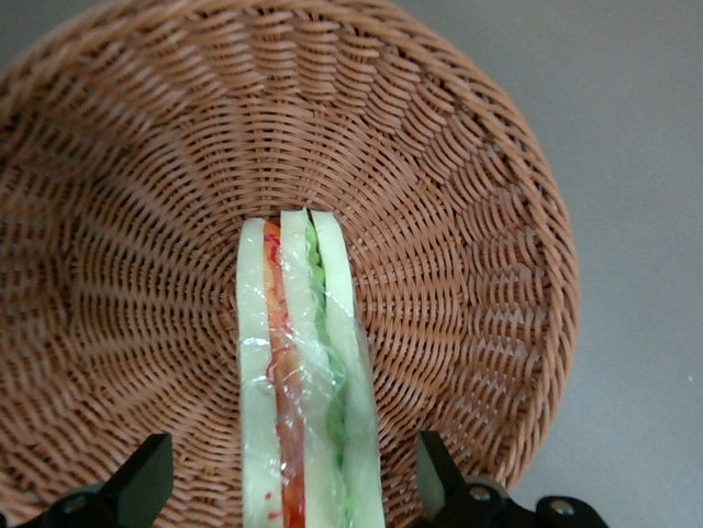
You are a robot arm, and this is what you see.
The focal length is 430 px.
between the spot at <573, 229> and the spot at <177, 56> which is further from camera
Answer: The spot at <573, 229>.
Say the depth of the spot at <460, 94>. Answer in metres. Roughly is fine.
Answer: 0.19 m.
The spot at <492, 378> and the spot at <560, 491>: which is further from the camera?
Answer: The spot at <560, 491>.
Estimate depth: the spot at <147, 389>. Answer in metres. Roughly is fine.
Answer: 0.23 m.
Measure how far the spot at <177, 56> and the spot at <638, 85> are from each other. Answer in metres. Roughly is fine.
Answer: 0.26 m.
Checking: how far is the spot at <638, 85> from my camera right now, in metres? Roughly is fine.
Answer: 0.25 m.
